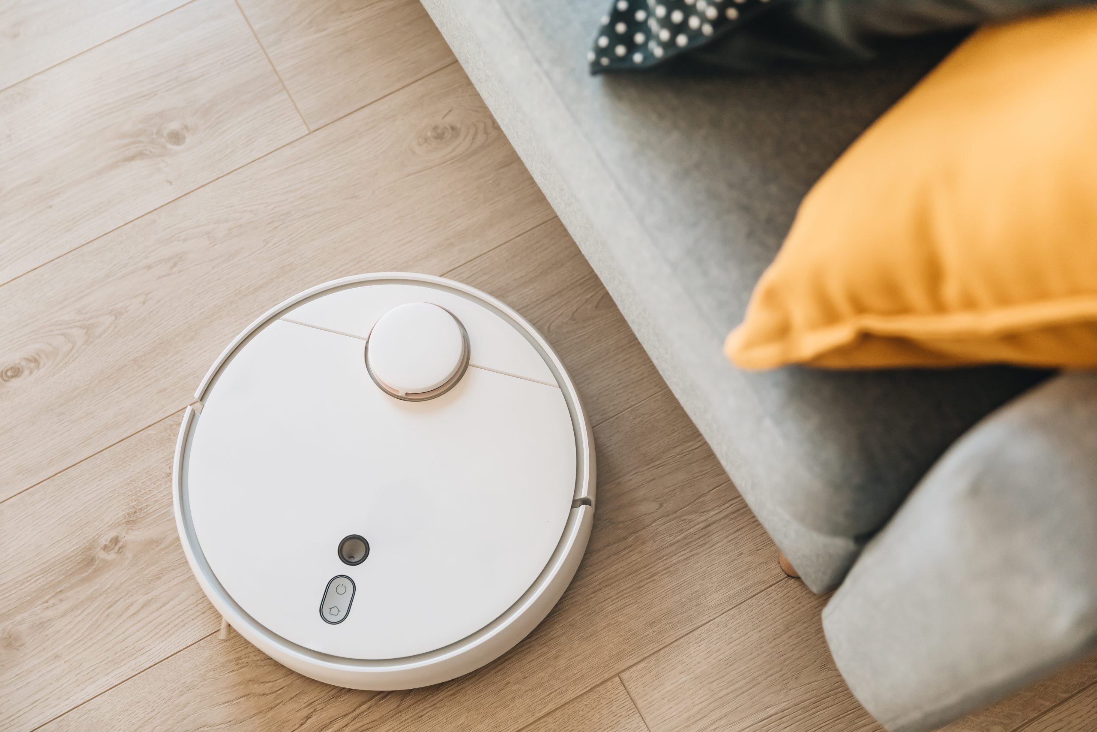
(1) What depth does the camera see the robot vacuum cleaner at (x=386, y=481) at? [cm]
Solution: Estimated at 78.9 cm.
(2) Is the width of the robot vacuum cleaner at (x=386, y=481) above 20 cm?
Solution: yes
